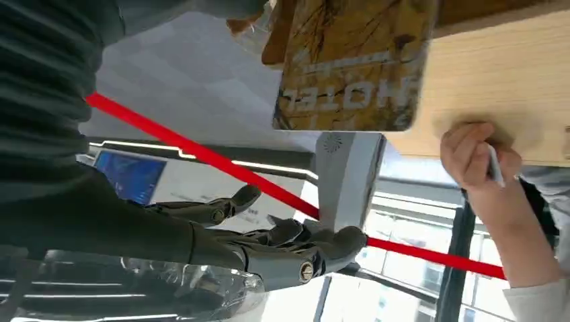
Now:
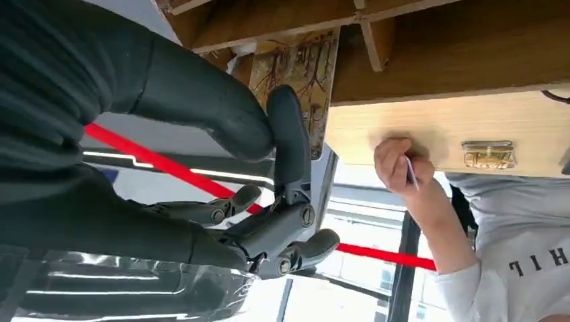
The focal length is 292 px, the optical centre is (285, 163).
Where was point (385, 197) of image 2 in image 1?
[434, 193]
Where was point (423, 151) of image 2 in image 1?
[506, 138]
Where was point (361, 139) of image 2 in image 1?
[422, 125]
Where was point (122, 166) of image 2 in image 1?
[170, 157]
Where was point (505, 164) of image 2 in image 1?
out of view
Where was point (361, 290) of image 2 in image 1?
[404, 289]
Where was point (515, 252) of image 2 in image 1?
out of view
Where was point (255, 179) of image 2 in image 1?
[294, 171]
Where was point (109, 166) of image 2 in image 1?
[158, 157]
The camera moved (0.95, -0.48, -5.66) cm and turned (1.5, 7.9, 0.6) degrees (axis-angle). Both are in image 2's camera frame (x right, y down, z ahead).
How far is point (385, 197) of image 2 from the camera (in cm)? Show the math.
Same point in image 1: (434, 193)
Lens distortion: small
With the camera's turn undone = (434, 193) rotated by (-1.5, -7.9, -0.6) degrees = (387, 198)
Disparity in x = 387 − 385 = 2 px, too small to triangulate
Depth by eye ≈ 339.5 cm
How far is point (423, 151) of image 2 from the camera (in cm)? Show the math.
Same point in image 1: (506, 138)
Lens distortion: small
With the camera's turn undone = (506, 138) rotated by (-1.5, -7.9, -0.6) degrees = (448, 146)
Disparity in x = 448 − 423 = 25 px
Pixels from centre = 448 − 285 = 163 px
Depth = (focal length × move right − pixels from centre × move ahead) ÷ disparity = (292 × 0.95 − 163 × (-5.66)) ÷ 25 = (277.4 − (-922.58)) ÷ 25 = 1199.98 ÷ 25 = 48.0 cm
